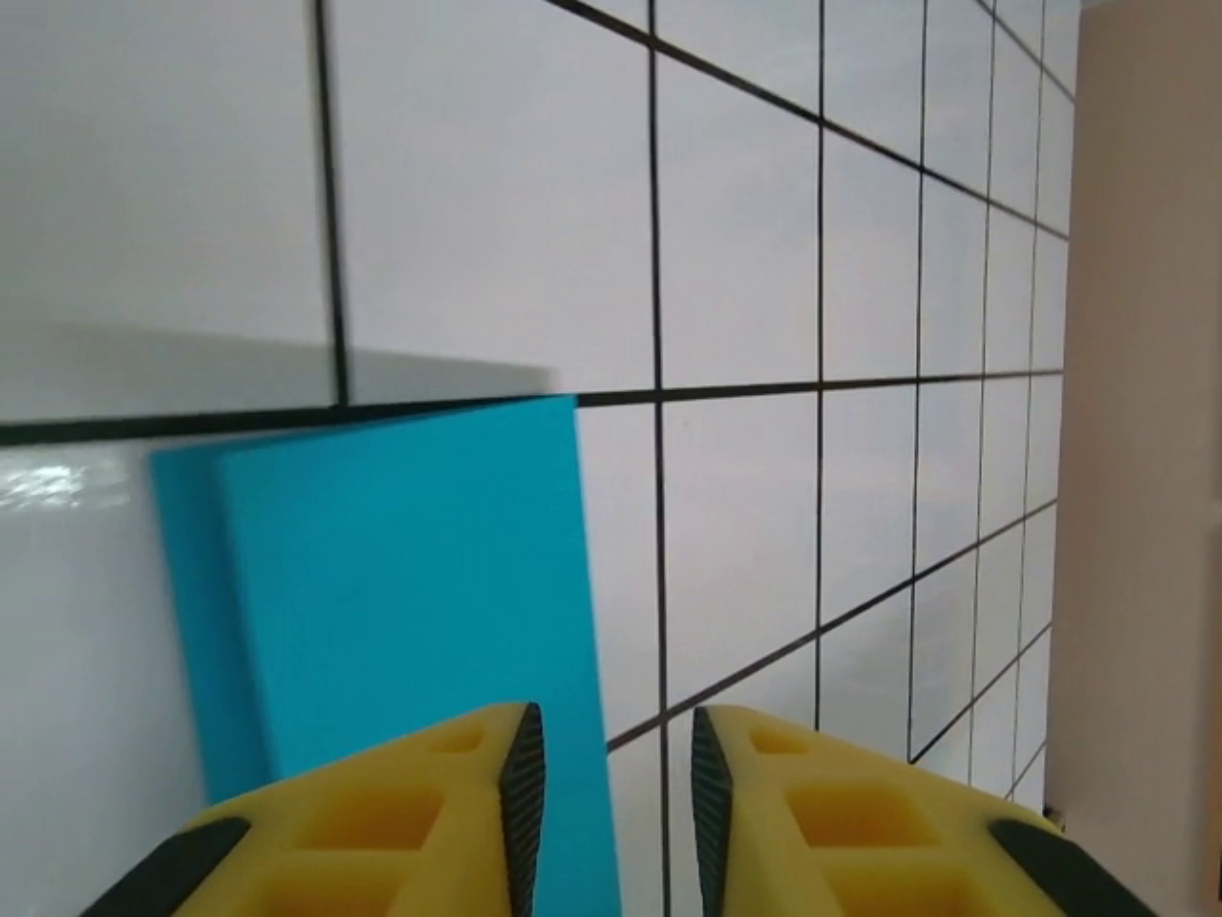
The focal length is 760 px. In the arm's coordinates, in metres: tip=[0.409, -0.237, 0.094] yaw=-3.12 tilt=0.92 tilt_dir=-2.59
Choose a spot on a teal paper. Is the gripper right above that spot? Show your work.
Teal paper: at (413, 577)
Where the gripper would land: (347, 639)
Offset right in the image ≈ 0.015 m
Offset up in the image ≈ 0.010 m
Image right, in the arm's axes = (cos(yaw), sin(yaw)) = (cos(-3.12), sin(-3.12)) = (-1.000, -0.022)
Image up, in the arm's axes = (-sin(yaw), cos(yaw)) = (0.022, -1.000)
Move = offset right × image right + offset up × image up = 0.015 × (-1.000, -0.022) + 0.010 × (0.022, -1.000) = (-0.015, -0.010) m
New position = tip + move = (0.409, -0.237) + (-0.015, -0.010) = (0.394, -0.247) m
Distance to move = √((-0.015)² + (-0.010)²) = 0.018 m
Lined up (within 0.02 m)? 0.018 < 0.02, so yes
